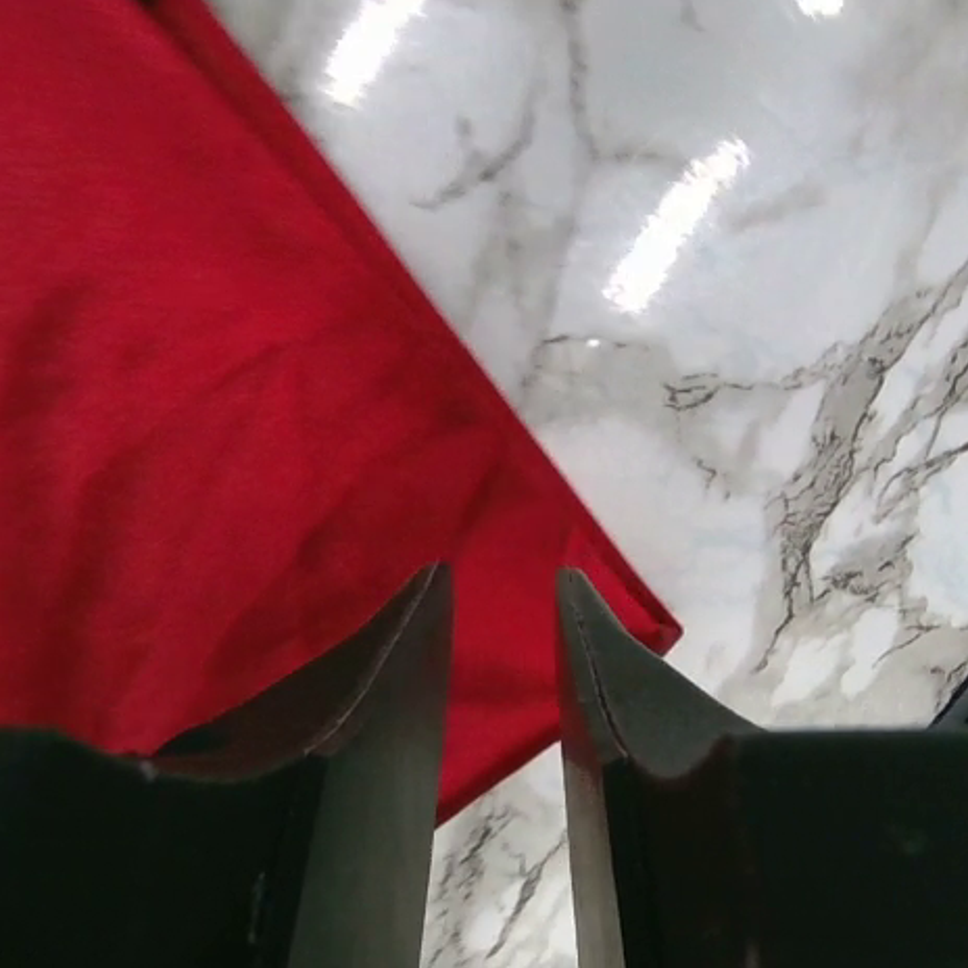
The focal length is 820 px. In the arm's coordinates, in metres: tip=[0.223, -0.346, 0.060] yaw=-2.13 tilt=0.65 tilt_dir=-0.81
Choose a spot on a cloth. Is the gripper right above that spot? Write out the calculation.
Cloth: at (176, 422)
Where the gripper would land: (469, 519)
Gap right in the image ≈ -0.062 m
Gap up in the image ≈ 0.025 m
Image right, in the arm's axes = (cos(yaw), sin(yaw)) = (cos(-2.13), sin(-2.13)) = (-0.531, -0.848)
Image up, in the arm's axes = (-sin(yaw), cos(yaw)) = (0.848, -0.531)
Move = gap right × image right + gap up × image up = -0.062 × (-0.531, -0.848) + 0.025 × (0.848, -0.531) = (0.054, 0.039) m
New position = tip + move = (0.223, -0.346) + (0.054, 0.039) = (0.277, -0.307) m
Distance to move = √(0.054² + 0.039²) = 0.067 m
Lined up (within 0.02 m)? 0.067 ≥ 0.02, so no
